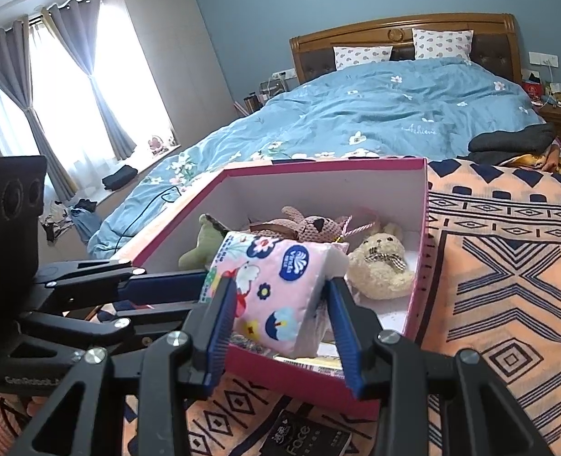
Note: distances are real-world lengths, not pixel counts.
From the spot at (399, 7) to the spot at (247, 266) it is 86 inches.
In this image, the depth of the spot at (80, 180) is roughly 79 inches.
The spot at (247, 266) is at a depth of 5 inches.
Seen from the camera, the spot at (399, 7) lies at a depth of 55 inches.
From the viewpoint of this photo, the spot at (336, 221) is 13 inches away.
Along the camera's viewing axis, the spot at (253, 150) is 45 inches out.
The spot at (351, 33) lies at roughly 66 inches from the camera.
